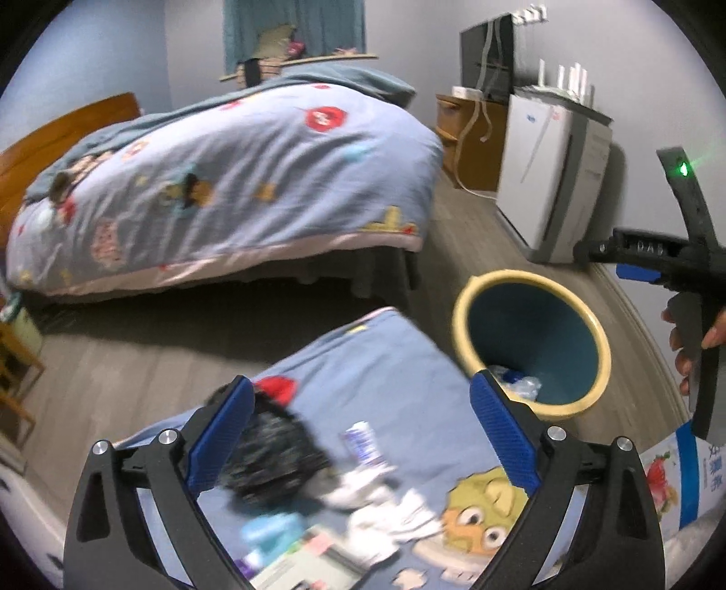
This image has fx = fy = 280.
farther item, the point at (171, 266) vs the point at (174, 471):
The point at (171, 266).
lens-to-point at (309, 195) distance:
42.4 centimetres.
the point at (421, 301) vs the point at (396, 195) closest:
The point at (396, 195).
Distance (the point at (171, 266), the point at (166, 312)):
31.8 centimetres.
